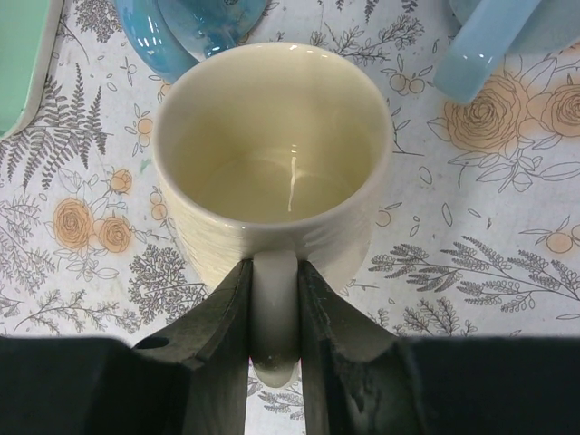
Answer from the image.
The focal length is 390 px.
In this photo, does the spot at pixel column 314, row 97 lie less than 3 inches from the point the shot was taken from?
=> nope
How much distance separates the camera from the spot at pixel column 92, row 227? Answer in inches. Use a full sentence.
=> The camera is separated from the spot at pixel column 92, row 227 by 11 inches.
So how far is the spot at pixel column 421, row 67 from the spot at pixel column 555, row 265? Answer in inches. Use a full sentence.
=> The 3D distance between the spot at pixel column 421, row 67 and the spot at pixel column 555, row 265 comes to 5 inches.
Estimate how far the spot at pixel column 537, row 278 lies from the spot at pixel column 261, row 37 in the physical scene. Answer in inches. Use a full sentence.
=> The spot at pixel column 261, row 37 and the spot at pixel column 537, row 278 are 8 inches apart.
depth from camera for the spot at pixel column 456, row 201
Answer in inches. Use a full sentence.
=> The spot at pixel column 456, row 201 sits 9 inches from the camera.
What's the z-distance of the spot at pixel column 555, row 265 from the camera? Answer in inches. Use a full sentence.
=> As far as I can tell, the spot at pixel column 555, row 265 is 8 inches from the camera.
